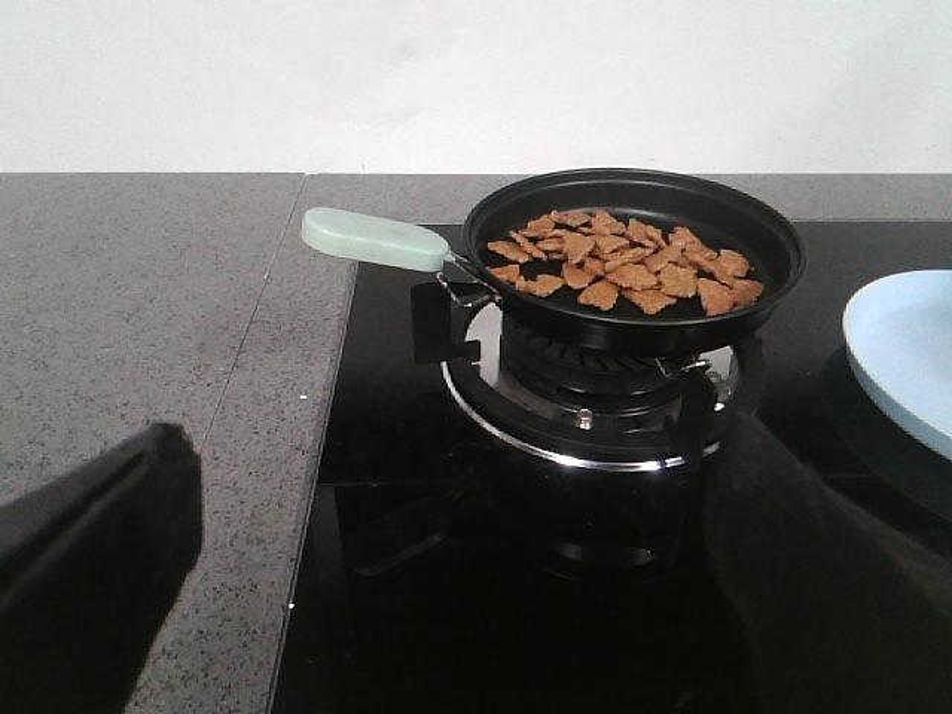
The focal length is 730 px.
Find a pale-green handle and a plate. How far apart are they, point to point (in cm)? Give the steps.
Pale-green handle: at (335, 231), depth ≈ 30.2 cm
Plate: at (897, 320), depth ≈ 42.8 cm
Offset across the image ≈ 30.6 cm
Depth offset = 42.8 - 30.2 = 12.6 cm
Straight-line distance = √(offset across the image² + depth offset²) = √(30.6² + 12.6²) = 33.1 cm
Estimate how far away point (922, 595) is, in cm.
7.1
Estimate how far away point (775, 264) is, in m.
0.363
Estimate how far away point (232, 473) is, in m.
0.352
